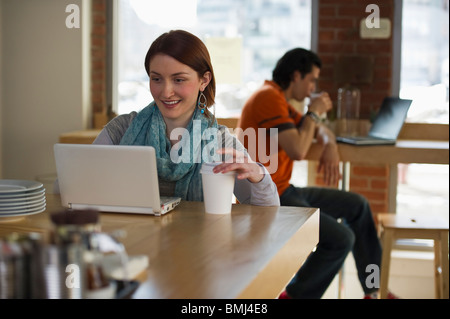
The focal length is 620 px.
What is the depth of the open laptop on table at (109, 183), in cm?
153.0
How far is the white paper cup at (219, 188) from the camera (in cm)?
155.9
